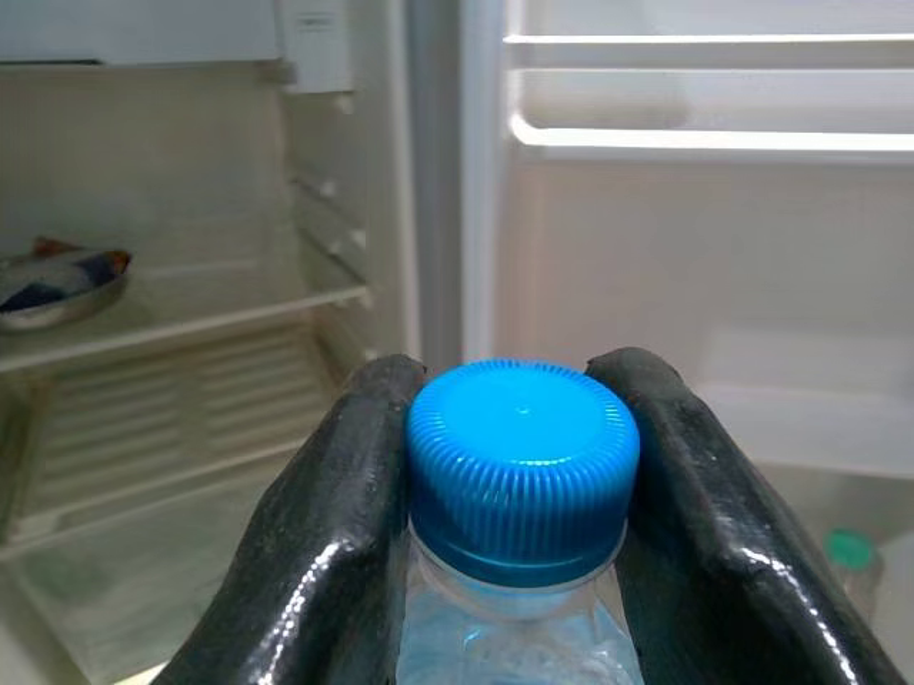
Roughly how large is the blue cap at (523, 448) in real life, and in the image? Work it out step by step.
Actual size: about 3.1 cm
Endpoints: (523, 361), (523, 587)
Size in pixels = 587 - 361 = 226 px
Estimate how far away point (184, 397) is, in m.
0.687
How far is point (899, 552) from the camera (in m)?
0.452
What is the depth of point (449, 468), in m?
0.068
